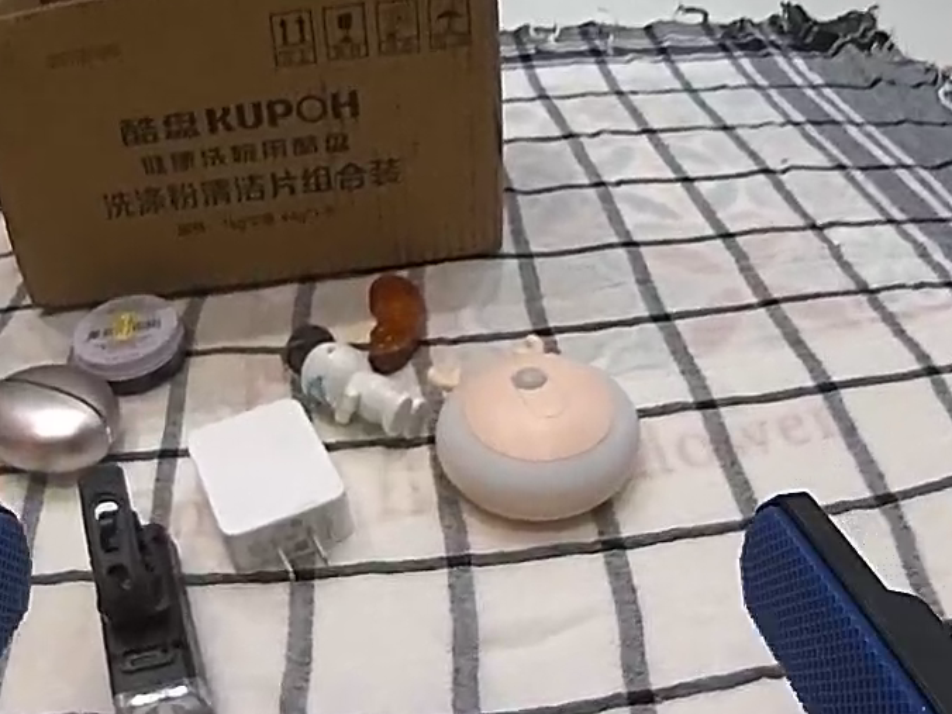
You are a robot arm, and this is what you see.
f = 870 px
Before the grasp: does the white cube charger fit within a 3 centimetres grip aperture?
No
What distance separates the white cube charger from the camera? Give it in cm. No need to be exact.
The depth is 28 centimetres.
Guess how far the cardboard box is from the lens. Give it in cm. No need to be exact.
I'd say 35 centimetres.
